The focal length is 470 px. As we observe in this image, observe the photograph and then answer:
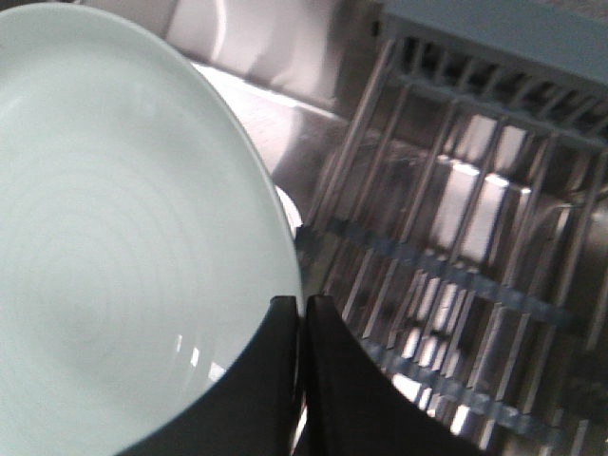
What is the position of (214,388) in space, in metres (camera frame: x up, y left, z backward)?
(-0.028, 0.015, -0.074)

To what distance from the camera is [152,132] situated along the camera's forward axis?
15.3 centimetres

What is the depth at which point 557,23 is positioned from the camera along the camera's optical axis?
232 mm

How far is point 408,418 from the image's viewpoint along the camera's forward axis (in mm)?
67

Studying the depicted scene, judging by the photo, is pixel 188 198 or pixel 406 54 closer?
pixel 188 198

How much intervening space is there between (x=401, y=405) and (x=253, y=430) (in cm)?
2.3

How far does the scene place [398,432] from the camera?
6.2cm

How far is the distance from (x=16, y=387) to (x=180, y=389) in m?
0.065

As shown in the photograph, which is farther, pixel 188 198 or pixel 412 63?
pixel 412 63

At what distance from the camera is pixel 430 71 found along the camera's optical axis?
0.294m

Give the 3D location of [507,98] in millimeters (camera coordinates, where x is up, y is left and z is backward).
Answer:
(72, -125, -290)

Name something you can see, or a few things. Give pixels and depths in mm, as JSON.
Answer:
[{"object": "plate", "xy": [124, 246], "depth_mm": 157}]

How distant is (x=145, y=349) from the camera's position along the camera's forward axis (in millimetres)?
156

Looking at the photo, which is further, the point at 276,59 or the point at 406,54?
the point at 276,59

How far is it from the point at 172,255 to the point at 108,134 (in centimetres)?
4.7

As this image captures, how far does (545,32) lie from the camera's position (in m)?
0.230

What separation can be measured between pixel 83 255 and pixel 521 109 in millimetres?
265

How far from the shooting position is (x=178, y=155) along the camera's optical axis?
0.151m
